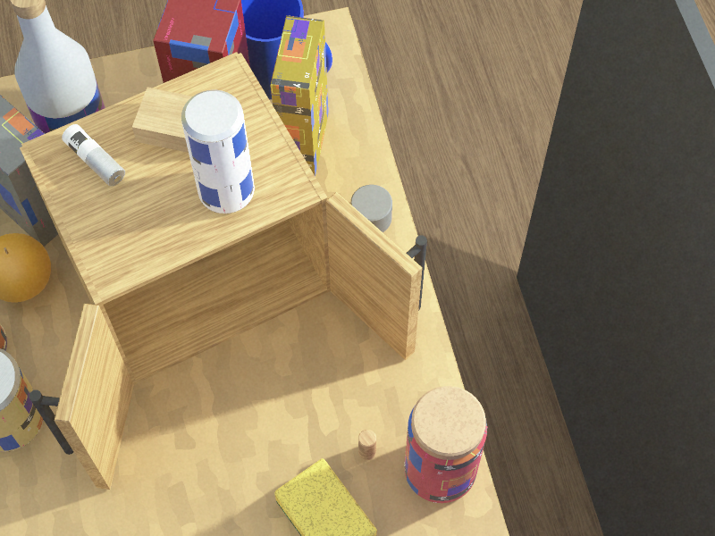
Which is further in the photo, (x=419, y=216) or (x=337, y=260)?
(x=419, y=216)

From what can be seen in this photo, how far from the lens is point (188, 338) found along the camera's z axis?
1.367 meters

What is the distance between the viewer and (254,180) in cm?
122.6

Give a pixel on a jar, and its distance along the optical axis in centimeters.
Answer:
[444, 444], 116.5 centimeters

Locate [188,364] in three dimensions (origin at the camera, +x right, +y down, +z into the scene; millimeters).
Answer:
(-179, 101, 1361)

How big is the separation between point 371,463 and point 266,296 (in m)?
0.216

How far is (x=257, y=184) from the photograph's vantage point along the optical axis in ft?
4.015

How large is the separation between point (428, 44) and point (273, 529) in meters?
1.595

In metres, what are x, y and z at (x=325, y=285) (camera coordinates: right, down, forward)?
(-0.034, 0.019, 1.386)

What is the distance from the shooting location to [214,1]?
1.320 meters

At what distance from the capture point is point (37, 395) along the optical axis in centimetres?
115.7

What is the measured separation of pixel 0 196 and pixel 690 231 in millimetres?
782

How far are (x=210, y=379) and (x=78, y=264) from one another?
0.754ft

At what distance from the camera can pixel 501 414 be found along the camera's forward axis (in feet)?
7.606

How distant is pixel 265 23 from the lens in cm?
150.7

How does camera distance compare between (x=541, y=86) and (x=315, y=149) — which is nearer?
(x=315, y=149)

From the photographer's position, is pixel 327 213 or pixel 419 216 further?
pixel 419 216

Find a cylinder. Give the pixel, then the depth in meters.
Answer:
(374, 205), 1.404 meters

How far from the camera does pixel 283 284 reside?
139.5cm
